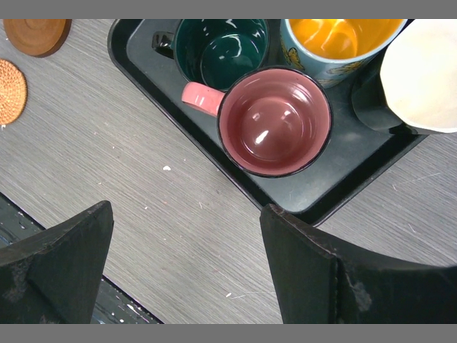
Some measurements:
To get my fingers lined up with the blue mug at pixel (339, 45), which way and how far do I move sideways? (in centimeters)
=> Right 16.2 cm.
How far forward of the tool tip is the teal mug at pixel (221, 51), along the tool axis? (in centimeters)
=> 23.5 cm.
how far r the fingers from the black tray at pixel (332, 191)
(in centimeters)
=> 23.0 cm.
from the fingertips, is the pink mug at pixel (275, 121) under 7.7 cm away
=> No.
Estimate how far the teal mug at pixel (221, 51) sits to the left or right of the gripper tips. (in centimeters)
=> Right 3.9 cm.
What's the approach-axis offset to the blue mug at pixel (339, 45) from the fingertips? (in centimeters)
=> 21.0 cm.
